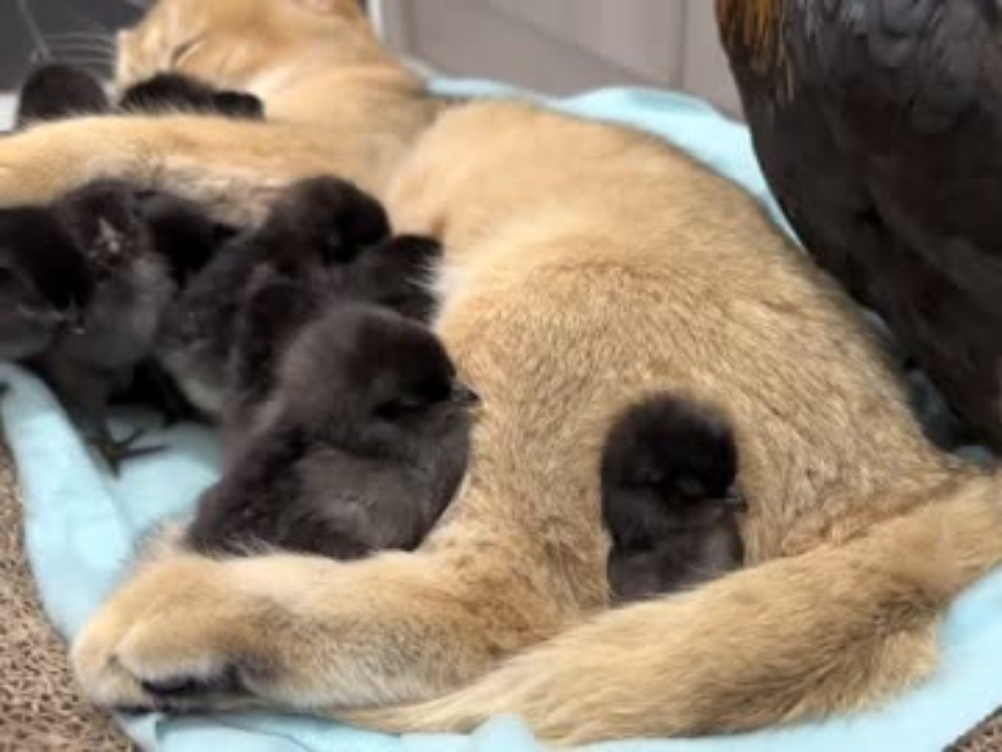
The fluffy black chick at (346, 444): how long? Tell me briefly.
90mm end to end.
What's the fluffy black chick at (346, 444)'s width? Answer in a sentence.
I'd say 64mm.
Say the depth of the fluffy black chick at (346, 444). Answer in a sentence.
Its depth is about 648mm.
